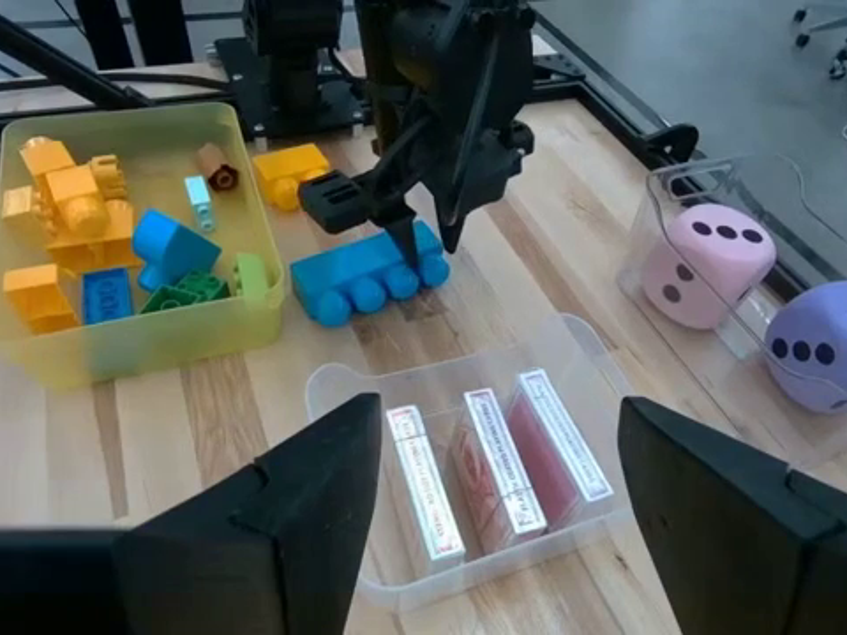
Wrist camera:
Prompt: how far ahead of the gripper tips is the blue block located at <348, 279> along its axis
In meters, please. A rough figure will do. Tell me briefly.
Response: Around 0.35 m forward.

Prompt: How far is the blue block located at <348, 279> laterally from where the fingertips are in meters? A rough figure will do. Tell me briefly.
Response: Looks like 0.09 m to the left.

